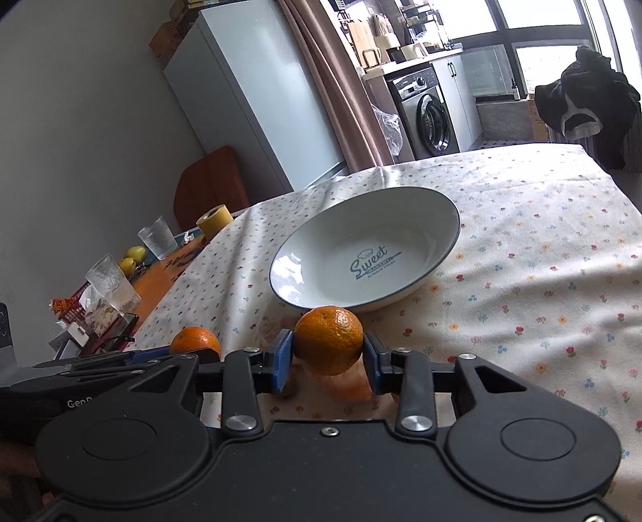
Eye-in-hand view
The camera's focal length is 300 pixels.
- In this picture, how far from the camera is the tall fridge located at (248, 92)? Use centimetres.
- 93.4 cm from the camera.
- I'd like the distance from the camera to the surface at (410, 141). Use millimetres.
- Its depth is about 1597 mm.
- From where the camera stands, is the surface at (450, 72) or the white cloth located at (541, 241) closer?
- The white cloth located at (541, 241) is nearer.
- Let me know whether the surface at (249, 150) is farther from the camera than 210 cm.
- No.
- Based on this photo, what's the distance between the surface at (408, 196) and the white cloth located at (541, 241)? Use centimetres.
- I get 16.6 cm.
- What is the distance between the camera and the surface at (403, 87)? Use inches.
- Depth: 58.0 in.
